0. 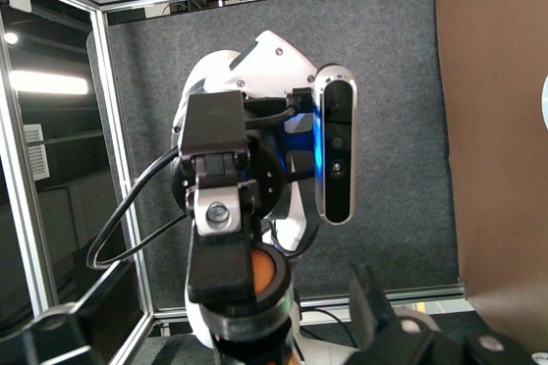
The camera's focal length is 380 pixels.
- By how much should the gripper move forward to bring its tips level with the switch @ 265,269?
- About 0.7 inches along the axis.
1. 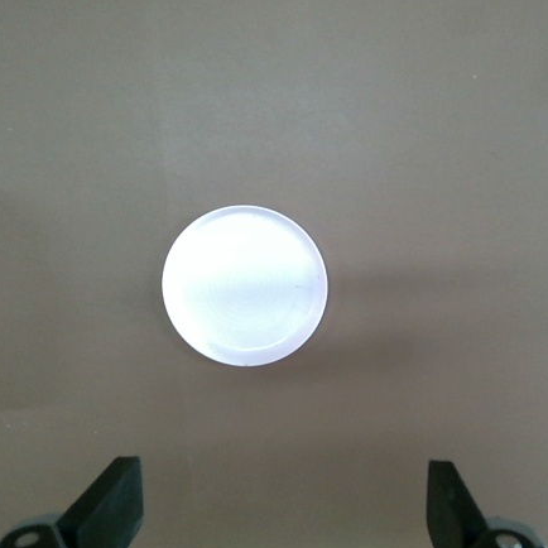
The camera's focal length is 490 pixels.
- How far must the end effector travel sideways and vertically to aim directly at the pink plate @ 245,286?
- It needs 2.9 inches to the left and 0.9 inches up.
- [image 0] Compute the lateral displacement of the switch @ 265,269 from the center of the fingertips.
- 0.3 inches to the right, approximately.
